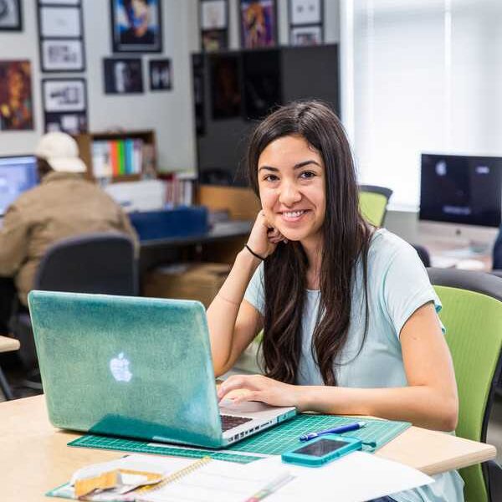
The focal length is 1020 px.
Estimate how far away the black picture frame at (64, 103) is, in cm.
608.6
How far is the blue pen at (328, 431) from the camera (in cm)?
164.7
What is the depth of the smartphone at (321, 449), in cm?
152.2
